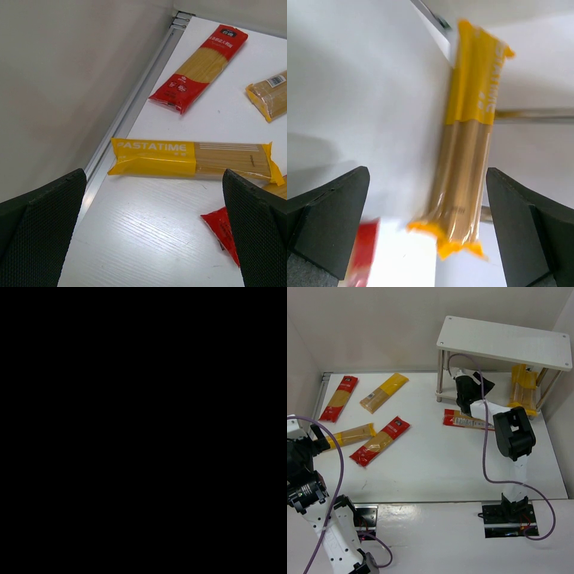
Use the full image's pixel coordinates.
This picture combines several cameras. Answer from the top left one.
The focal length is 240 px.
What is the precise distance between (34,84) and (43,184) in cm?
19.2

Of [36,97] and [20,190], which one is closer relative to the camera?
[36,97]

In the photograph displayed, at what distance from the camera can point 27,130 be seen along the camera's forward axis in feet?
1.226

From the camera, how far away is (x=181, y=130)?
48.8 cm

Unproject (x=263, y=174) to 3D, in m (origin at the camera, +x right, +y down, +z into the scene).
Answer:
(0.210, 0.055, 0.394)

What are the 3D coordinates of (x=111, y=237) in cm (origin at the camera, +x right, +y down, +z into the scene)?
(-5.4, 16.1, 40.4)

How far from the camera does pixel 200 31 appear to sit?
62.6 cm

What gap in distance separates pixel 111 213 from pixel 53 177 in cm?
13.9

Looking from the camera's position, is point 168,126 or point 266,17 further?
point 266,17

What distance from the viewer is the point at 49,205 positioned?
0.358 ft

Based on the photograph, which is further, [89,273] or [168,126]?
[168,126]

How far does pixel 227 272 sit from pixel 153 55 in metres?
0.531

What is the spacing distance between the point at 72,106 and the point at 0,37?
175mm

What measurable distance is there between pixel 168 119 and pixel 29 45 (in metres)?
0.286

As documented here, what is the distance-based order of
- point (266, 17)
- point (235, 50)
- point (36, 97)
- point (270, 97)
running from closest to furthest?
point (36, 97) < point (270, 97) < point (235, 50) < point (266, 17)

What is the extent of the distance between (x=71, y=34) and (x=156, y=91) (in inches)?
8.12

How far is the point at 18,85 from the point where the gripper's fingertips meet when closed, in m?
0.269

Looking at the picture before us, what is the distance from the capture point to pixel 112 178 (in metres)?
0.454

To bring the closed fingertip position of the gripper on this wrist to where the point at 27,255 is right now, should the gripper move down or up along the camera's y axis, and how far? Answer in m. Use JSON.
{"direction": "down", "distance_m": 0.025}

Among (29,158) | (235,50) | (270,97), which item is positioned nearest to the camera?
(29,158)

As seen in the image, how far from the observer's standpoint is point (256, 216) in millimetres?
83

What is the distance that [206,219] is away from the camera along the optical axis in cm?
38.6

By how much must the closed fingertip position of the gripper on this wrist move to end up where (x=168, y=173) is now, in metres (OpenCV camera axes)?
(0.041, 0.037, 0.277)

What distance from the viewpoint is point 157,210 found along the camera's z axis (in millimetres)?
417

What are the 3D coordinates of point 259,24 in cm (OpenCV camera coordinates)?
(31.5, -32.6, 61.5)

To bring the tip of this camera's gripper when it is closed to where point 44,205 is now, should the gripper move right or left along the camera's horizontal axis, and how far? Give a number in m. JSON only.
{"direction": "left", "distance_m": 0.049}

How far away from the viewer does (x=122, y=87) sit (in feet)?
1.886
